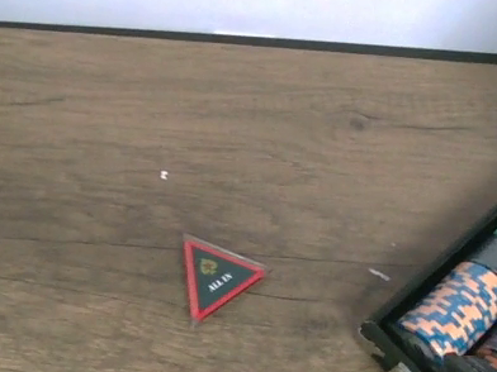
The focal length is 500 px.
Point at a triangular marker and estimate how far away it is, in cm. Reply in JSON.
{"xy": [218, 273], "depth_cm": 35.5}
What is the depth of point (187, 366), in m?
0.326
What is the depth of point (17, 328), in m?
0.337
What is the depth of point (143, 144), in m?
0.422
